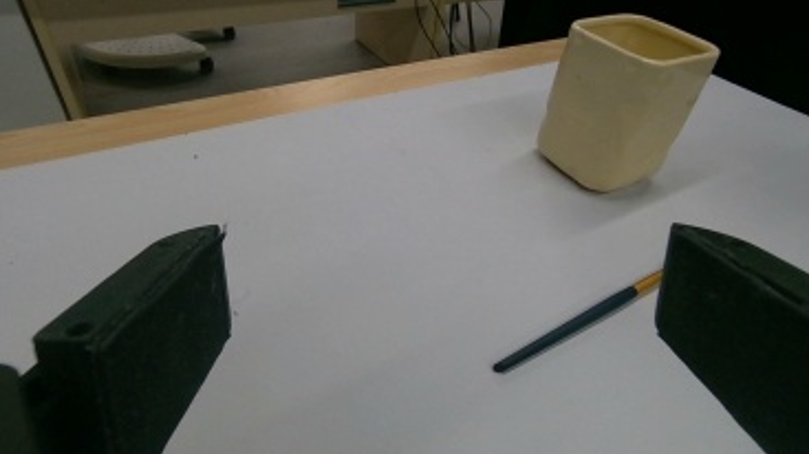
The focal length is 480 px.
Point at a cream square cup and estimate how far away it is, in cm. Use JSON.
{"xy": [633, 67], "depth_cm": 30.3}
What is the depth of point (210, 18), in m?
1.35
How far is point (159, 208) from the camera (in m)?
0.32
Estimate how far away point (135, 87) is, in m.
1.69
